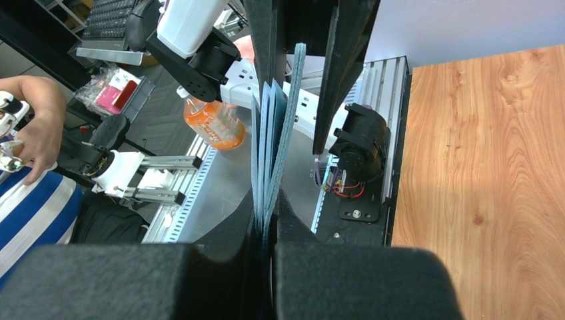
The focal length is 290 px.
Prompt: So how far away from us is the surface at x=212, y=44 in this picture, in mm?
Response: About 432 millimeters.

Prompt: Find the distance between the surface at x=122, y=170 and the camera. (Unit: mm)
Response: About 873 millimeters.

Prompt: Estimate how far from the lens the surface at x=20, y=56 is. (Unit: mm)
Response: About 3166 millimeters.

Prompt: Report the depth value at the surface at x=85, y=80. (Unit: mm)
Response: About 3723 millimeters.

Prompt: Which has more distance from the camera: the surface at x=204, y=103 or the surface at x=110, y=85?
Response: The surface at x=110, y=85.

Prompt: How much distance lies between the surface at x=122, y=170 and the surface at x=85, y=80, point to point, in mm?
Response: About 3676 millimeters.

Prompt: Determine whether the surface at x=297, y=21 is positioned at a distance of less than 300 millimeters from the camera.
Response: Yes.

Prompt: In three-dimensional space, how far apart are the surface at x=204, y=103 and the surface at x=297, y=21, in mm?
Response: About 515 millimeters.

